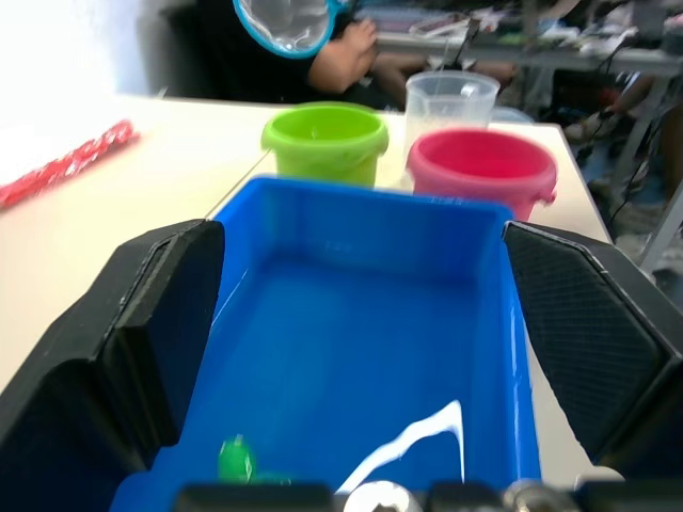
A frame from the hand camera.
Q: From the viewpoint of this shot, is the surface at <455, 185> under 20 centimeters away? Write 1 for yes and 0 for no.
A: 0
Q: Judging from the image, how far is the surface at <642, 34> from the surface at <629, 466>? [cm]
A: About 130.7 centimeters
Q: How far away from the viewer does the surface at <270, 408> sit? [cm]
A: About 23.1 centimeters
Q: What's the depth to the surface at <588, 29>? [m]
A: About 1.124 meters
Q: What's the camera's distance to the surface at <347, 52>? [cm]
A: About 103.1 centimeters
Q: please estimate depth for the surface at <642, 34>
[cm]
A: About 101.0 centimeters
